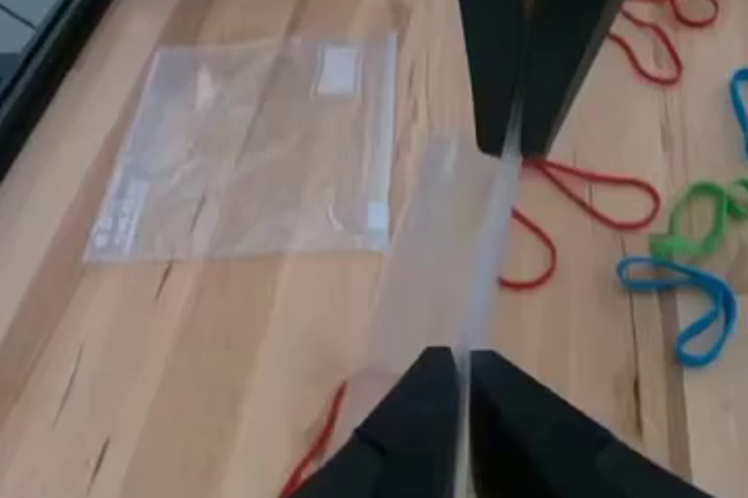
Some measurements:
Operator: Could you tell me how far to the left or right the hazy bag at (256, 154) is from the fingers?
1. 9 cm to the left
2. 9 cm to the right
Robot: 1.
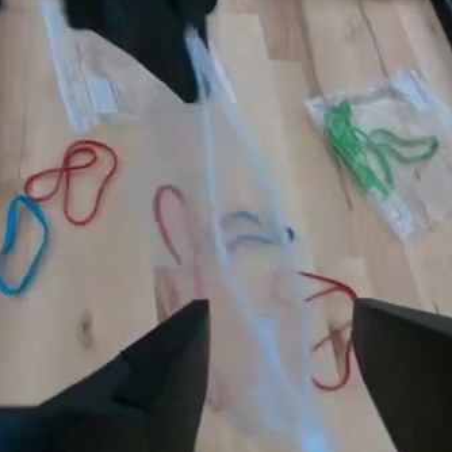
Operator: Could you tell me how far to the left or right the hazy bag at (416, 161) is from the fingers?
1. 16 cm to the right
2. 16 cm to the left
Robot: 1.
